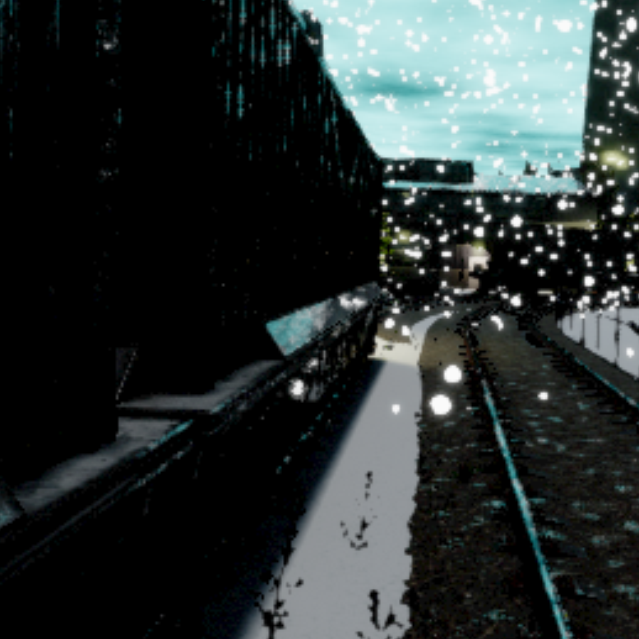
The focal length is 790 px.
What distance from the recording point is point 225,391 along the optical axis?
426cm

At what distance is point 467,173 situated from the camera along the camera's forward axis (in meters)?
63.1

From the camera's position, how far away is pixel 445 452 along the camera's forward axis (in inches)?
353

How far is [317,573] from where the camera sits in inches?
216

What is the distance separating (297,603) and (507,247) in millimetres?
40763

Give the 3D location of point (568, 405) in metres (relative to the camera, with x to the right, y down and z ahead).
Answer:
(3.88, 1.33, 11.75)

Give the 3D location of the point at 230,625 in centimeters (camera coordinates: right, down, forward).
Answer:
(-46, 174, 467)

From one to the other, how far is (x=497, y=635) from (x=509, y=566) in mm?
1050

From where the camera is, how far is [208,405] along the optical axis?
3848 millimetres

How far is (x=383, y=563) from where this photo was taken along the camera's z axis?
228 inches

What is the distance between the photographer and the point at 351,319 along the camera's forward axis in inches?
371

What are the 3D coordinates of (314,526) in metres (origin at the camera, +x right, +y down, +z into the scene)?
(0.01, 1.63, 6.35)

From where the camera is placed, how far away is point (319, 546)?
19.5ft

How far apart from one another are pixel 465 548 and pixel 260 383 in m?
2.40

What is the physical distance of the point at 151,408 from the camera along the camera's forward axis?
3.78 m
